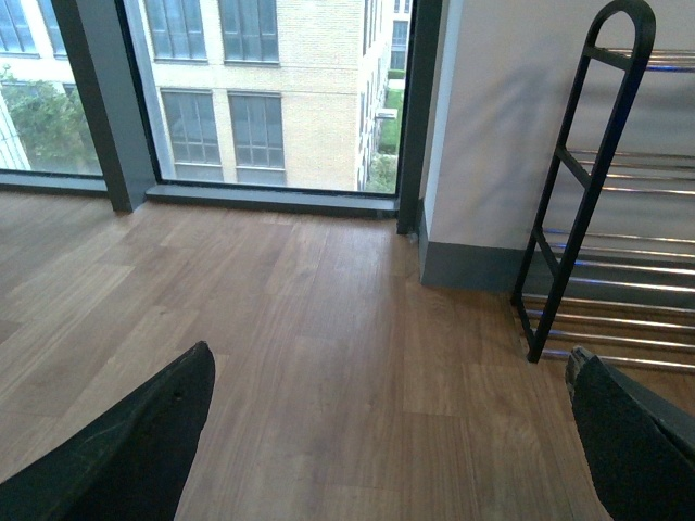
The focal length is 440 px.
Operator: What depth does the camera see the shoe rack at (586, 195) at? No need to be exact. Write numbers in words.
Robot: fifty-eight centimetres
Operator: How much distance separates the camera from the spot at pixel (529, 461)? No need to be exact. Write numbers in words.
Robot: sixty-two centimetres
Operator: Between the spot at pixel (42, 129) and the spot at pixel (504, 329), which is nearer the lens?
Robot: the spot at pixel (504, 329)
